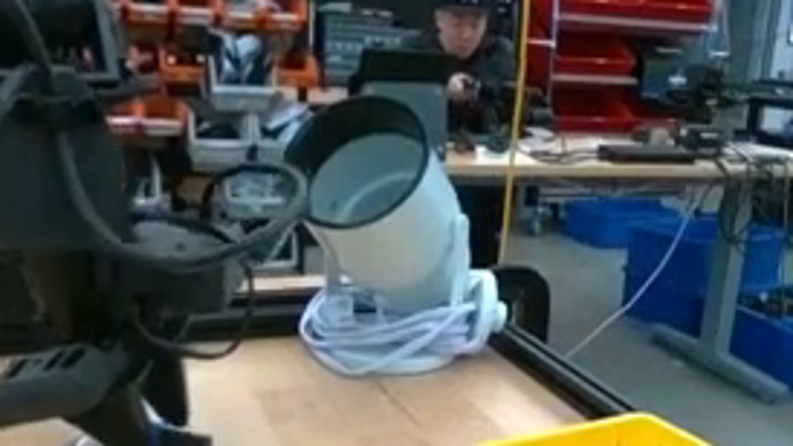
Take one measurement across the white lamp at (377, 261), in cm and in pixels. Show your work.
Real span ≈ 19.6 cm
Edges: (315, 120), (425, 369)
Span in pixels = sqrt((425 - 315)^2 + (369 - 120)^2) = 272 px
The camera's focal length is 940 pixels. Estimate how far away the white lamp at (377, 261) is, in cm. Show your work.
Distance = focal length * real span / span in pixels = 940 * 19.6 / 272 = 67.7 cm
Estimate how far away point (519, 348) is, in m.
0.718
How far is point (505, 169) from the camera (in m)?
2.305
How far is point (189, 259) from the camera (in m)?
0.464
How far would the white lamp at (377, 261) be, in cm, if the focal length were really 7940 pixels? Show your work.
Distance = focal length * real span / span in pixels = 7940 * 19.6 / 272 = 572.1 cm
